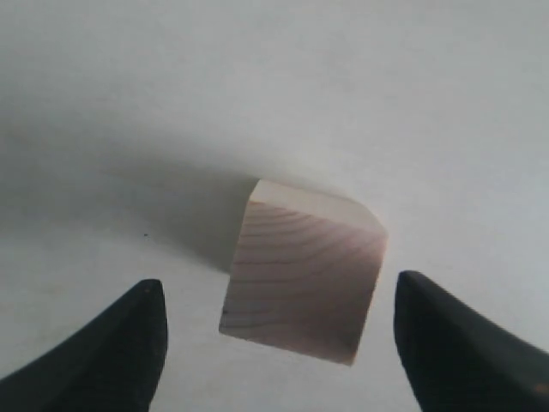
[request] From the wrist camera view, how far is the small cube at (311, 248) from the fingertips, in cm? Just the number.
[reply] 2.2
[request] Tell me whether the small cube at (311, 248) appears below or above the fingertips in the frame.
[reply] above
